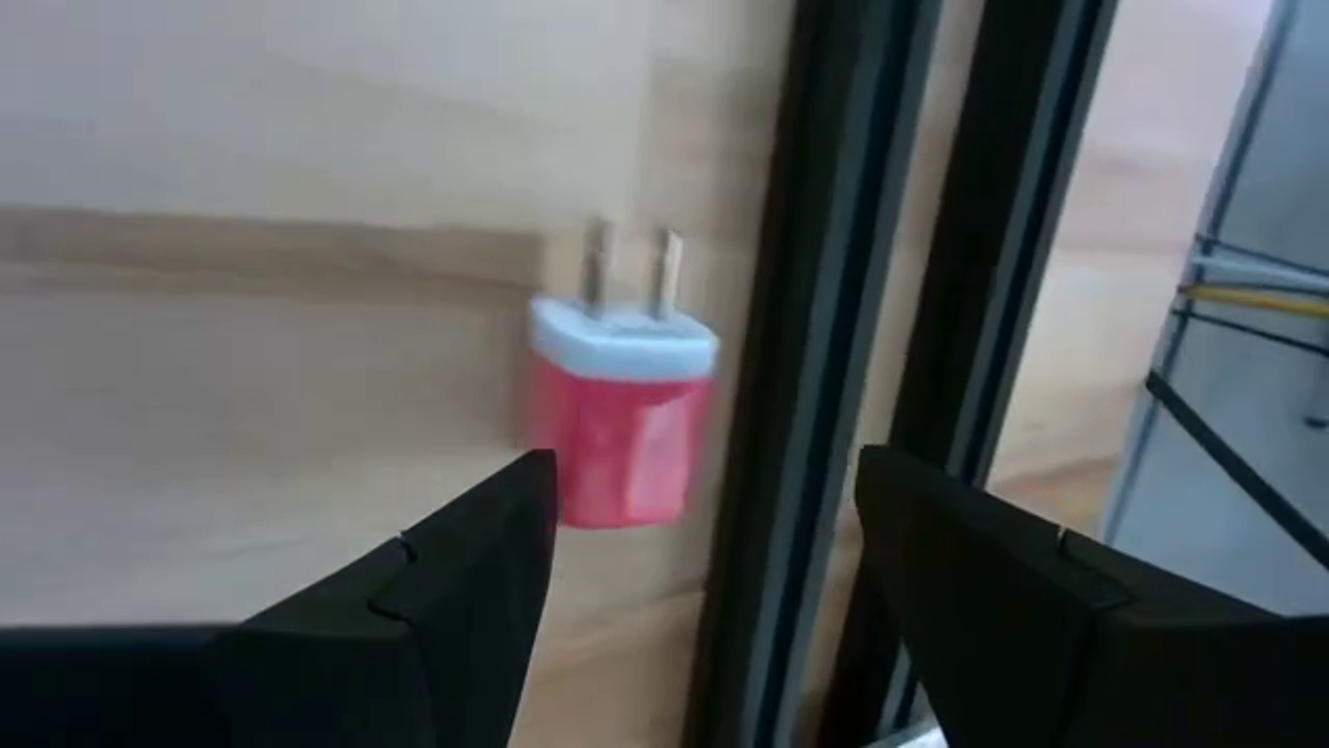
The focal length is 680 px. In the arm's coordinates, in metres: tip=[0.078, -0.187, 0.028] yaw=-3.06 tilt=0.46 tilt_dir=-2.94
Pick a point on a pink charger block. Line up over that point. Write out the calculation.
Pink charger block: at (626, 362)
Where the gripper would land: (688, 454)
Gap right in the image ≈ -0.012 m
Gap up in the image ≈ 0.018 m
Image right, in the arm's axes = (cos(yaw), sin(yaw)) = (cos(-3.06), sin(-3.06)) = (-0.997, -0.082)
Image up, in the arm's axes = (-sin(yaw), cos(yaw)) = (0.082, -0.997)
Move = gap right × image right + gap up × image up = -0.012 × (-0.997, -0.082) + 0.018 × (0.082, -0.997) = (0.013, -0.017) m
Target = tip + move = (0.078, -0.187) + (0.013, -0.017) = (0.091, -0.204) m
Distance to move = √(0.013² + (-0.017)²) = 0.021 m
Lined up to begin with (within 0.02 m)? 0.021 ≥ 0.02, so no
